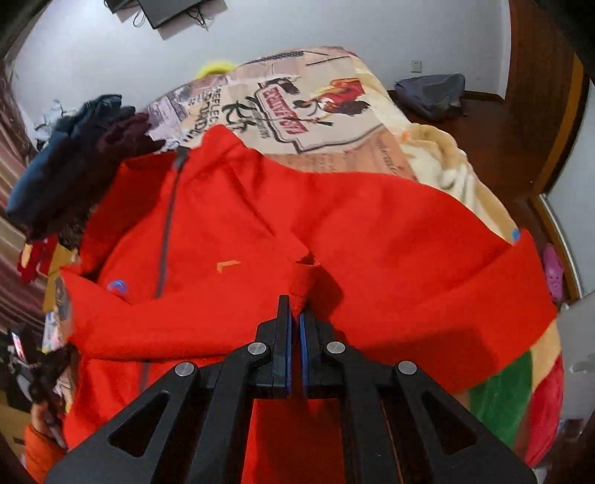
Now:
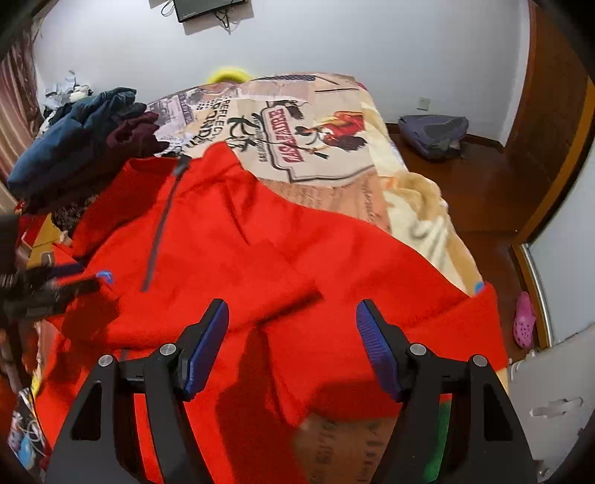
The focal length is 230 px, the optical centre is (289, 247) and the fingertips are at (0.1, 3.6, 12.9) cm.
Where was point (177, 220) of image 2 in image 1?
[184, 212]
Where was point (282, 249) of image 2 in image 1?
[302, 220]
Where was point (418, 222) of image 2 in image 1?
[442, 171]
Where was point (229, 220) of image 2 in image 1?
[239, 201]
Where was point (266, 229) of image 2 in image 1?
[281, 202]
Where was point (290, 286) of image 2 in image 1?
[319, 258]
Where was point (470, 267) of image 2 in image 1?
[503, 214]
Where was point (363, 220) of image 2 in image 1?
[387, 174]
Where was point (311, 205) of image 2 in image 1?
[324, 171]
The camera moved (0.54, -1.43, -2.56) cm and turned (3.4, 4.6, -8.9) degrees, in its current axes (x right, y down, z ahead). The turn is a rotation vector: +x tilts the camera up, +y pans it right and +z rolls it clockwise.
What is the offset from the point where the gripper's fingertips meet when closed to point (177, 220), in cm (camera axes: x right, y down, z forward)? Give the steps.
Match in image 1: (184, 212)
Lens distortion: too large to triangulate
Depth by eye ≈ 28.1 cm
Right of the camera ≈ -15.1 cm
Down from the camera ≈ -3.6 cm
Offset = (right, down, depth) - fingertips = (-15.1, -3.6, 28.1) - (0.1, 3.6, 12.9) = (-15.2, -7.2, 15.2) cm
Is that point where the fingertips would close? no
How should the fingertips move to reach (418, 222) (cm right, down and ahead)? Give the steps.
Match in image 1: (442, 171)
Lens distortion: too large to triangulate
Depth by eye ≈ 23.4 cm
Right of the camera ≈ 14.9 cm
Down from the camera ≈ -2.8 cm
Offset = (right, down, depth) - fingertips = (14.9, -2.8, 23.4) - (0.1, 3.6, 12.9) = (14.8, -6.4, 10.5) cm
Is that point where the fingertips would close? no
